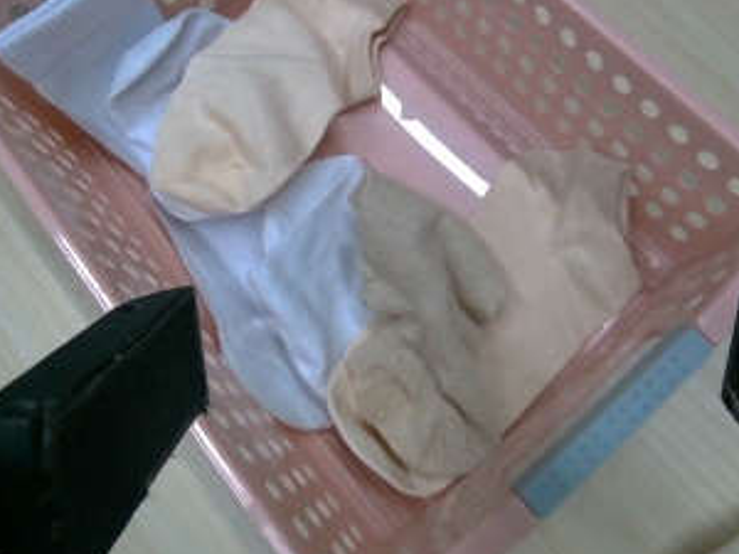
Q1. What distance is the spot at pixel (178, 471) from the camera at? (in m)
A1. 0.253

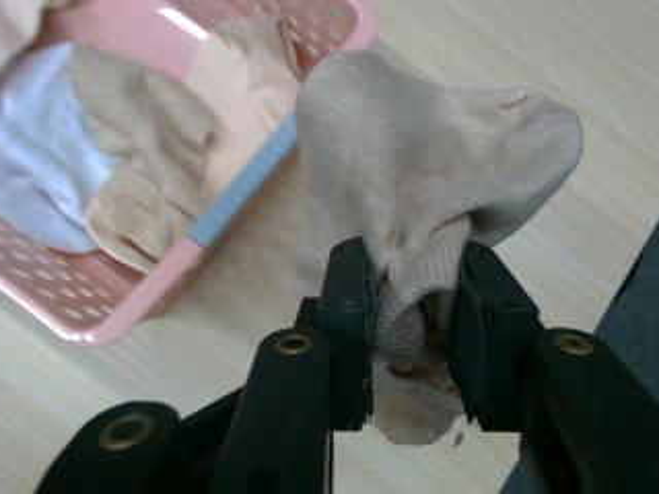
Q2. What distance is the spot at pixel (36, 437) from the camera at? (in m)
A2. 0.273

